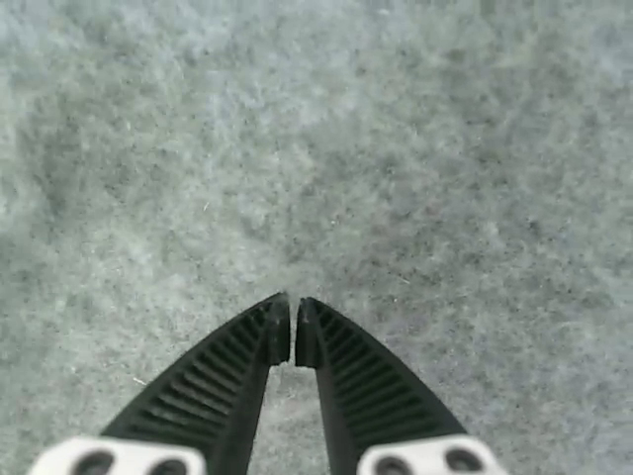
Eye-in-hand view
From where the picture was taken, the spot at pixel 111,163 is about 133 millimeters away.
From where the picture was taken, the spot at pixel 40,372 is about 144 millimeters away.
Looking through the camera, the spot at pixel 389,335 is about 143 millimeters away.
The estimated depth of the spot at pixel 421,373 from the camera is 146 millimeters.
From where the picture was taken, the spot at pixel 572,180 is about 135 millimeters away.
